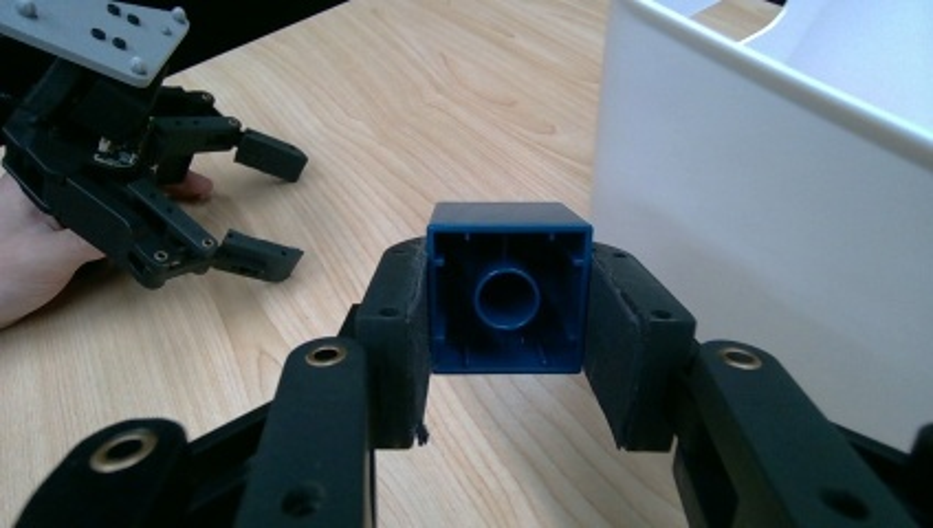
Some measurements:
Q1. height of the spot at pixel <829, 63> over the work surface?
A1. 2.4 in

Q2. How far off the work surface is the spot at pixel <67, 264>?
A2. 1.6 in

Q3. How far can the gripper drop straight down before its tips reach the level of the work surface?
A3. 4.4 in

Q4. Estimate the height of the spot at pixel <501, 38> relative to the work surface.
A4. 0.0 in

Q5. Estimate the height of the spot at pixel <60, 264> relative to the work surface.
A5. 1.7 in

